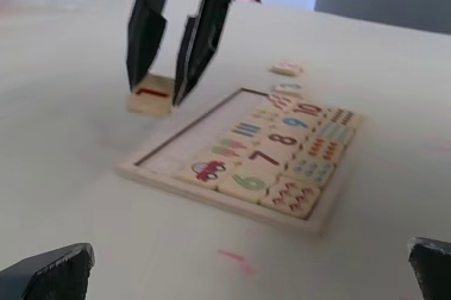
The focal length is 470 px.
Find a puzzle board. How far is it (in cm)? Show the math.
Pixel: (268, 157)
Edges: (172, 129), (346, 177)
Apparent span = √((346 − 172)² + (177 − 129)²) = 180 px
True span ≈ 12.6 cm
Depth = focal length × true span / apparent span = 470 × 12.6 / 180 = 32.9 cm
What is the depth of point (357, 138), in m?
0.36
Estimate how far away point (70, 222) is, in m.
0.24
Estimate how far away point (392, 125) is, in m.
0.39
